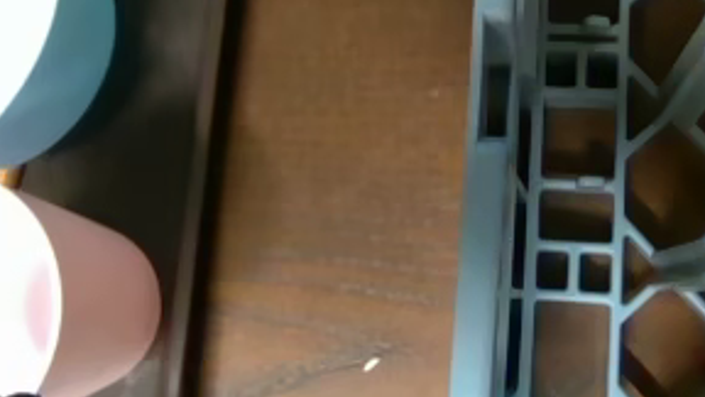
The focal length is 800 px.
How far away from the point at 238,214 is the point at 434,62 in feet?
0.296

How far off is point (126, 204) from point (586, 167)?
16.8 centimetres

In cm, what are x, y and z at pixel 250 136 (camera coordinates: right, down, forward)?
(-3.7, -2.3, 29.8)

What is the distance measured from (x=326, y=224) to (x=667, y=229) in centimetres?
11.8

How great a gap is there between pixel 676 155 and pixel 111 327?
190mm

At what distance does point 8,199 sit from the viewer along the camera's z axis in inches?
8.72

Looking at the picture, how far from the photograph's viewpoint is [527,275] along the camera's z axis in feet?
0.828

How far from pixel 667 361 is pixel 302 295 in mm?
126

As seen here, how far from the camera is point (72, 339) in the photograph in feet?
0.739

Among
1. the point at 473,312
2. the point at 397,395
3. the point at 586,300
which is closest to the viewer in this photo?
the point at 473,312

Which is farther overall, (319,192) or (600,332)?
(319,192)

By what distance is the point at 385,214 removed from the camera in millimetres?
283

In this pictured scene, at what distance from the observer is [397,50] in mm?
290

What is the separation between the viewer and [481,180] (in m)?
0.176

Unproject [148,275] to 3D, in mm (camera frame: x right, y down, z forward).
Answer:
(-71, 27, 291)

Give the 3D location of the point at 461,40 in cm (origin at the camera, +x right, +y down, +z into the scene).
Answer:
(4.0, -5.7, 28.4)

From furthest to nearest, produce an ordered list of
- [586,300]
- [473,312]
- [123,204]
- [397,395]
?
[123,204], [397,395], [586,300], [473,312]

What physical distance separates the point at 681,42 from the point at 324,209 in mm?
137

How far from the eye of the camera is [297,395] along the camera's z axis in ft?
0.926

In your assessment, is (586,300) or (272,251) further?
(272,251)

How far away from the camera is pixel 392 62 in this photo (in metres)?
0.289

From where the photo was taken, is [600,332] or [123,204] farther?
[123,204]

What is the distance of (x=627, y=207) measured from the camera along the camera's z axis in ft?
0.851
